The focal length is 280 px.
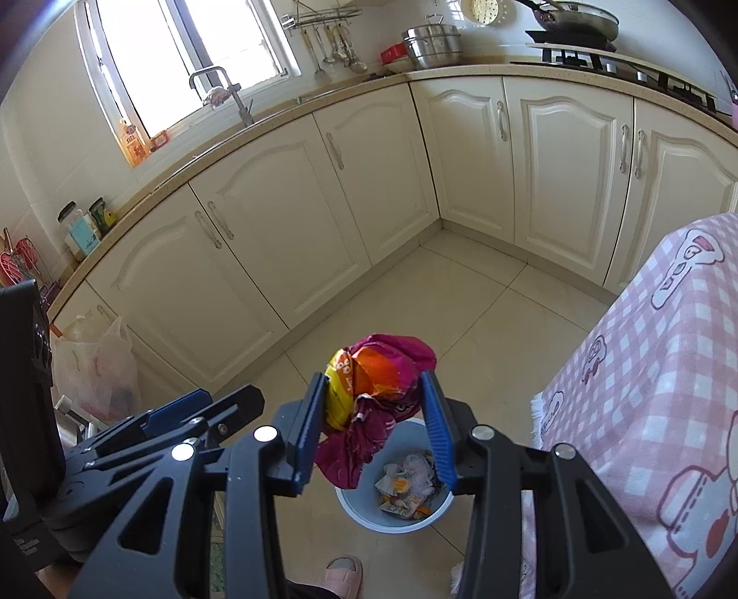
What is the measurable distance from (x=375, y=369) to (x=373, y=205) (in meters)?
1.016

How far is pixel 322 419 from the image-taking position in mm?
104

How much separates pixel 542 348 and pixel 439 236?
2.415ft

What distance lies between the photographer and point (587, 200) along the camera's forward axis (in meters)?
0.637

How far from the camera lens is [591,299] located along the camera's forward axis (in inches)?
32.95

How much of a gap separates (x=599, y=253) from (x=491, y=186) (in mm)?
468

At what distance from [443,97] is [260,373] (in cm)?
127.1

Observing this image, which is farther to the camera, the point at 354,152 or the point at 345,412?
the point at 354,152

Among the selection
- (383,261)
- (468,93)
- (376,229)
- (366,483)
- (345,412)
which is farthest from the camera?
(383,261)

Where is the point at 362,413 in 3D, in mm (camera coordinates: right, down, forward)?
(-4, 41, 107)

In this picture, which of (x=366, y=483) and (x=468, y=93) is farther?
(x=468, y=93)

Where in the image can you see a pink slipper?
[342, 572]

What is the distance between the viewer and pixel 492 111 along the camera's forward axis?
691 millimetres

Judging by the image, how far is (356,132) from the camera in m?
0.838

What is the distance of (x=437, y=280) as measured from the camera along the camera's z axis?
1137 mm

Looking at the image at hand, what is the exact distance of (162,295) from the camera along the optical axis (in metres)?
0.695

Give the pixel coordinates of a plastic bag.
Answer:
(99, 364)

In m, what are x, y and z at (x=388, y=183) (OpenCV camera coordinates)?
(0.062, -0.484, 1.029)

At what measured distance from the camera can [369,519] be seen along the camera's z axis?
45.5cm
